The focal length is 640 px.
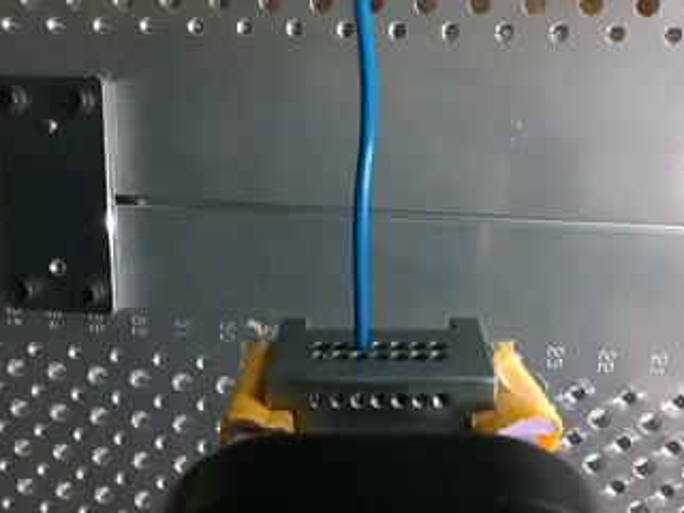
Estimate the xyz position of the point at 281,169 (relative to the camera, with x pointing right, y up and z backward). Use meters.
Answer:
(-0.025, 0.035, -0.265)

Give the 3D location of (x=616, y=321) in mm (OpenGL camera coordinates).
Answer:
(110, -26, -253)

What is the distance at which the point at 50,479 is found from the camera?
1.022ft

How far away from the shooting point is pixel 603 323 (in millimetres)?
254

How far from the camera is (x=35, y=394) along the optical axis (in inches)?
12.00

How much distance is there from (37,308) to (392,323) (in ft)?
0.514

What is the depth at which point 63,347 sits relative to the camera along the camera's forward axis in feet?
0.976

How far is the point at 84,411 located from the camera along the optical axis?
11.88 inches

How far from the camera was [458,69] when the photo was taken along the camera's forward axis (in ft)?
0.808

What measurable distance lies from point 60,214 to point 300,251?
0.341 feet

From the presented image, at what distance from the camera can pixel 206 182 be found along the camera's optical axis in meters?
0.272

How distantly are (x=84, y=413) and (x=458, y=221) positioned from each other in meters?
0.192

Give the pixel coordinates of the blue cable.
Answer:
(368, 161)

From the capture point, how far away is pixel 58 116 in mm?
273

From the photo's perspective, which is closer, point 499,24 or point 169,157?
point 499,24

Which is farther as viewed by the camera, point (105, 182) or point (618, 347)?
point (105, 182)

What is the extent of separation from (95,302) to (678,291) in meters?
0.240

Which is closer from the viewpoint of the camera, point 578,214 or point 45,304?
point 578,214
